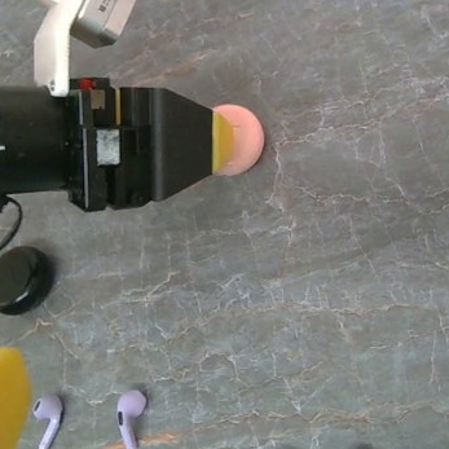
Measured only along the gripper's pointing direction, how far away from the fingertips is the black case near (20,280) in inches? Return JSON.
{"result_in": 8.5}
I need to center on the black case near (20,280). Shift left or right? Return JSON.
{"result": "left"}
